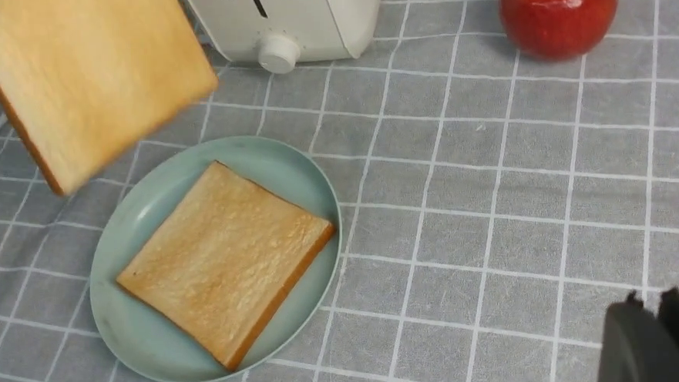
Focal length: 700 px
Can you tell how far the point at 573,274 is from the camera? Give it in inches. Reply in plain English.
Somewhere near 17.0 inches.

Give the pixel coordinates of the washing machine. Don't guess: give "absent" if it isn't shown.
absent

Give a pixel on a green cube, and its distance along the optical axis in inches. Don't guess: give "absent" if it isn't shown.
absent

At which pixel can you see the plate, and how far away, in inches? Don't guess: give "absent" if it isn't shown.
137,326, 19.7 inches

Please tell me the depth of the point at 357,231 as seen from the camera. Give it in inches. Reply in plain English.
About 19.3 inches from the camera.

